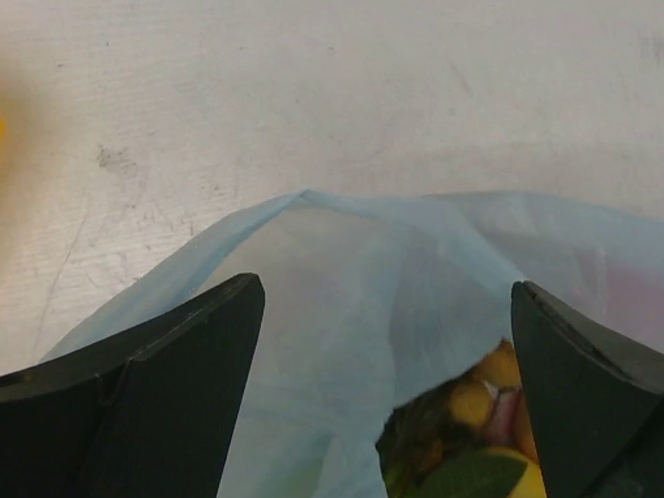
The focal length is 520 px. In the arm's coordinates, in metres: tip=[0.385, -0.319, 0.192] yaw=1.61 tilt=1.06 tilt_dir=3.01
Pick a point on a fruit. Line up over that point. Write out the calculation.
Fruit: pixel (498, 369)
Spot straight below the gripper: (317, 296)
Gap right in the image ≈ 0.087 m
Gap up in the image ≈ -0.035 m
Image right, in the arm's axes = (cos(yaw), sin(yaw)) = (cos(1.61), sin(1.61)) = (-0.039, 0.999)
Image up, in the arm's axes = (-sin(yaw), cos(yaw)) = (-0.999, -0.039)
Move = gap right × image right + gap up × image up = 0.087 × (-0.039, 0.999) + (-0.035) × (-0.999, -0.039) = (0.032, 0.088) m
Target = tip + move = (0.385, -0.319) + (0.032, 0.088) = (0.417, -0.231) m
Distance to move = √(0.032² + 0.088²) = 0.094 m
Lined up already (within 0.02 m)? 0.094 ≥ 0.02, so no
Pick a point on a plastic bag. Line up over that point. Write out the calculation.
Plastic bag: pixel (388, 290)
Spot straight below the gripper: (317, 296)
Gap right in the image ≈ 0.040 m
Gap up in the image ≈ 0.004 m
Image right, in the arm's axes = (cos(yaw), sin(yaw)) = (cos(1.61), sin(1.61)) = (-0.039, 0.999)
Image up, in the arm's axes = (-sin(yaw), cos(yaw)) = (-0.999, -0.039)
Move = gap right × image right + gap up × image up = 0.040 × (-0.039, 0.999) + 0.004 × (-0.999, -0.039) = (-0.006, 0.040) m
Target = tip + move = (0.385, -0.319) + (-0.006, 0.040) = (0.379, -0.279) m
Distance to move = √((-0.006)² + 0.040²) = 0.040 m
Lined up already (within 0.02 m)? 0.040 ≥ 0.02, so no
